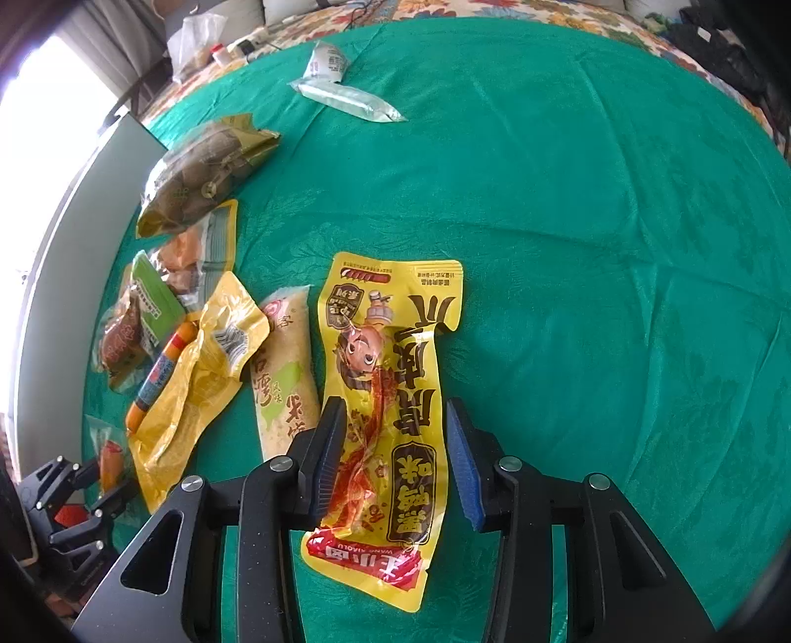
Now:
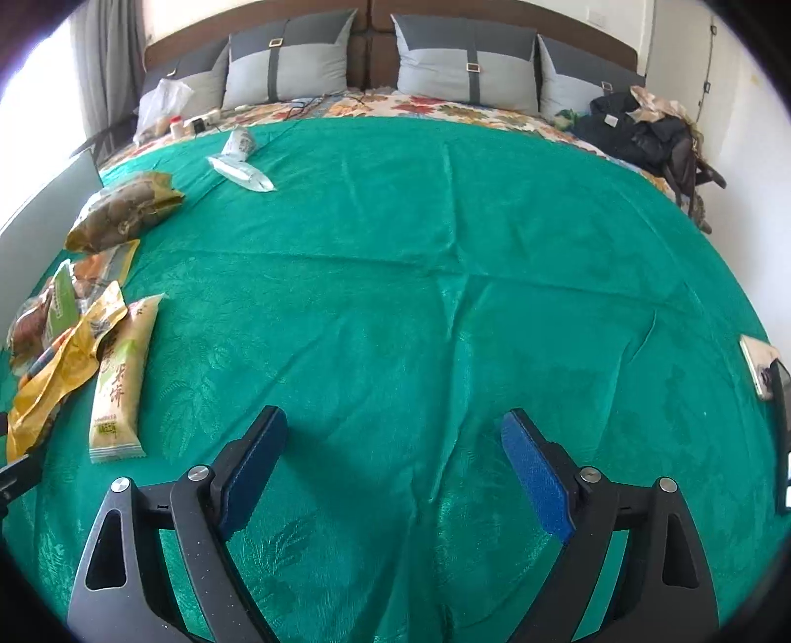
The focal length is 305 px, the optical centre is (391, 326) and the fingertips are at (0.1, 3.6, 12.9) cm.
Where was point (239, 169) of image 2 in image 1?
[345, 96]
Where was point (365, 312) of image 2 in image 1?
[572, 310]
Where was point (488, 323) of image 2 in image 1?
[674, 329]
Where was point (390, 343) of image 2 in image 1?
[600, 352]
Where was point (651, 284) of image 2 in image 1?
[780, 279]
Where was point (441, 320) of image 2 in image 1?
[640, 323]
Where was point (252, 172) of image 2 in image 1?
[367, 99]
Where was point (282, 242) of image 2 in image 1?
[449, 201]
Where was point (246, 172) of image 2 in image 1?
[359, 99]
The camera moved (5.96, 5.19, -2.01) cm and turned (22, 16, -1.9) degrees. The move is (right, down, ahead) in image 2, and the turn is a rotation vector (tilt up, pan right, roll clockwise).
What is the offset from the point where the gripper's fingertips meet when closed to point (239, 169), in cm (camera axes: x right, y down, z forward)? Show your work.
In image 1: (345, 96)
Lens distortion: too large to triangulate
Depth: about 24.3 cm
Right of the camera: about -15.0 cm
Down from the camera: about -15.4 cm
From the fingertips = (right, down, depth) - fingertips = (-15.0, -15.4, 24.3) - (0.1, 3.6, 12.9) = (-15.1, -19.0, 11.4) cm
Between the fingers? no
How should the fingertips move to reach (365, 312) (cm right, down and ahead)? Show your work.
In image 1: (572, 310)
Lens distortion: large, but it has little effect on this depth
Corrected for the turn = (572, 310) rotated by (-22, -16, 1.9) degrees = (475, 431)
Disparity in y = 431 - 312 = 119 px
Pixels from centre = 431 - 326 = 105 px
Depth = (focal length * move down - pixels from centre * move ahead) / disparity = (305 * 5.19 - 105 * (-2.01)) / 119 = (1582.95 - (-211.05)) / 119 = 1794 / 119 = 15.1 cm
Right of the camera = (x - centre x) * depth / focal length = (365 - 391) * 15.1 / 305 = -1.3 cm
Down from the camera = (y - centre y) * depth / focal length = (312 - 326) * 15.1 / 305 = -0.7 cm
From the fingertips = (right, down, depth) - fingertips = (-1.3, -0.7, 15.1) - (0.1, 3.6, 12.9) = (-1.4, -4.3, 2.2) cm
Between the fingers? no
